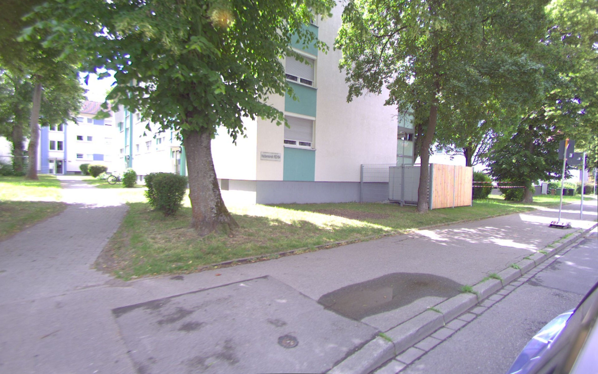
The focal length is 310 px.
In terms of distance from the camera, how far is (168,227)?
6863 millimetres

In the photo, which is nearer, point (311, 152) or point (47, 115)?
point (311, 152)

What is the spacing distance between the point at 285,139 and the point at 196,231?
7589 mm

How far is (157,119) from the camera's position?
517cm

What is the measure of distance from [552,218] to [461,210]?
3.41 m

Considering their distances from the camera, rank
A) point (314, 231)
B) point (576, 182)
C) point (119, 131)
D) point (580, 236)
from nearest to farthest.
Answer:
point (314, 231) < point (580, 236) < point (119, 131) < point (576, 182)

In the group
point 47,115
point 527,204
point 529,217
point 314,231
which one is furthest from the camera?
point 47,115

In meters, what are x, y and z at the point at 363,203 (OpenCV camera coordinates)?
(3.10, 0.88, 13.92)

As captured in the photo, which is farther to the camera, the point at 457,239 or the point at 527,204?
the point at 527,204

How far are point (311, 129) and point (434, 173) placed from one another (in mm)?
5531

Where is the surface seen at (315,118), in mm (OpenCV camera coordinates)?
(902, -2776, 13807)

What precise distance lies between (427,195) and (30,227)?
39.5ft

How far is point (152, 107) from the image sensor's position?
533 cm

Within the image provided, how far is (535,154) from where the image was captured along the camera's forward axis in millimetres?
20148

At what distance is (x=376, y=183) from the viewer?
16.9m

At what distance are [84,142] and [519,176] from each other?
2116 inches

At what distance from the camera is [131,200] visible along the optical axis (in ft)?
39.5

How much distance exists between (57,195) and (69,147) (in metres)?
40.9

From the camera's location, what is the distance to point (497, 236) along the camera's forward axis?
27.0 feet

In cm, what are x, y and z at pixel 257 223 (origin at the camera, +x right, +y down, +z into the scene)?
(-94, 97, 775)

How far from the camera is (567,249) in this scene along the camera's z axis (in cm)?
744

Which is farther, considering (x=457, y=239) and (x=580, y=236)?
(x=580, y=236)

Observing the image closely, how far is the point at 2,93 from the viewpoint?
25163mm
